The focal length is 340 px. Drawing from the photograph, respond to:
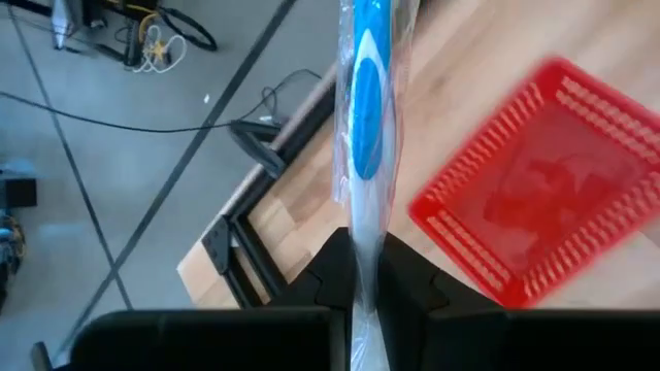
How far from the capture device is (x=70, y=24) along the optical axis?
2.26 metres

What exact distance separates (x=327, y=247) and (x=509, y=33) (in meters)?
0.29

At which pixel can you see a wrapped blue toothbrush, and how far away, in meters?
[365,155], 0.087 meters

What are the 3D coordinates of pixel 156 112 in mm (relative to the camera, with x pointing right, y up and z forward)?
(-1093, 470, 2052)

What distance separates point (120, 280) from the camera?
232.4 centimetres

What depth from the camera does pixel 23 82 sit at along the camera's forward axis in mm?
3173

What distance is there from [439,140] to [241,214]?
0.875 feet

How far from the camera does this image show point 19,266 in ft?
11.16

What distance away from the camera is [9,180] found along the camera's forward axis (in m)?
3.20

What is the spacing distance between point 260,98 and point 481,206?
145.2cm

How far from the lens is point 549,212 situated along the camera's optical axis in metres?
0.27

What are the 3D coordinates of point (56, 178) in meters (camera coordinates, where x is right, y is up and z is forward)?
(-2.406, 0.086, 2.870)

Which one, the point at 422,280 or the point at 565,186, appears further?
the point at 565,186

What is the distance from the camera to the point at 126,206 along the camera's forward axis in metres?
2.27

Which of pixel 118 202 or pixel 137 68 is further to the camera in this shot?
pixel 118 202

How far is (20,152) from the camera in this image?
10.797 feet

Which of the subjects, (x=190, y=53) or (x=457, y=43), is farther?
(x=190, y=53)

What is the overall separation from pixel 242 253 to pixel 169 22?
187.6cm
